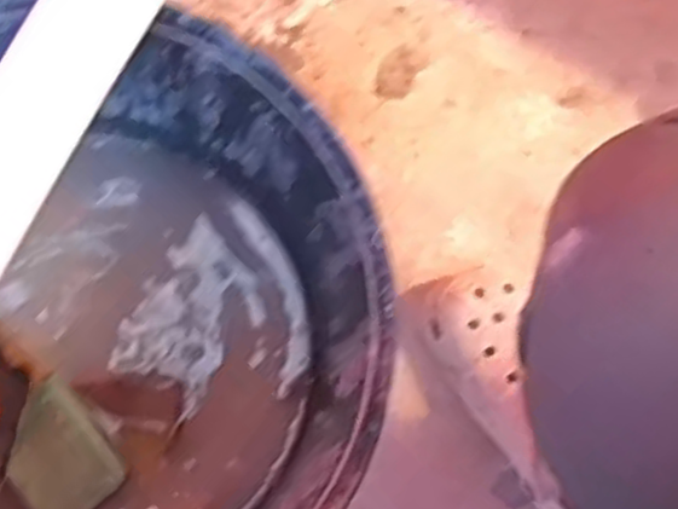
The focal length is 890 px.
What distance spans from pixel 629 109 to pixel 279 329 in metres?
0.40

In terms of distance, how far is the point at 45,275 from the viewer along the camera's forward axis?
0.53 meters

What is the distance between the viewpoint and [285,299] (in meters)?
0.54

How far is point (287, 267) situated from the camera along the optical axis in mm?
539

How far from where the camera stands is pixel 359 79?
768mm

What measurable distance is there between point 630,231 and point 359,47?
19.35 inches

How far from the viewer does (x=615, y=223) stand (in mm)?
319

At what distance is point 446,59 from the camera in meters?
0.77

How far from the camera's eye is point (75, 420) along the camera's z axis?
19.84 inches

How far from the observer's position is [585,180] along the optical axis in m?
0.34

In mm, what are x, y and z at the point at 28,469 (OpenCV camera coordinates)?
(-180, 126, 495)

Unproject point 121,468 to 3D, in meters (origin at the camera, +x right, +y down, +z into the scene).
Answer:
(-0.127, 0.125, 0.505)

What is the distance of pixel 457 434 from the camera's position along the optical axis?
703 millimetres

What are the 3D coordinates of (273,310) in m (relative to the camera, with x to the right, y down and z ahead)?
(-0.041, 0.034, 0.538)
